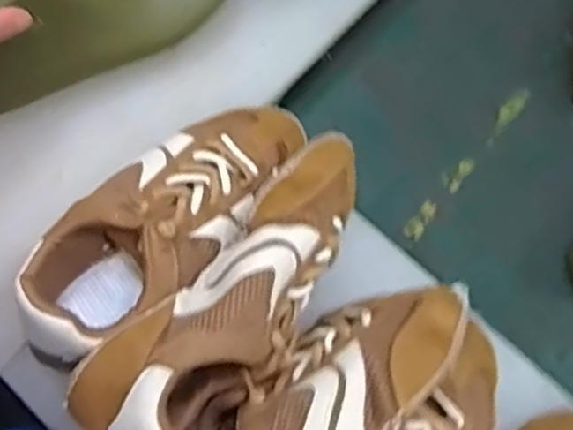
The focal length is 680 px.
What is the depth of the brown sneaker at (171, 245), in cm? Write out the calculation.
Opposite edges: (23, 322), (299, 123)
Physical size parallel to the image plane: about 22.2 cm
Apparent size = sqrt((299 - 23)^2 + (322 - 123)^2) = 340 px
Distance = focal length * physical size / apparent size = 680 * 22.2 / 340 = 44.4 cm
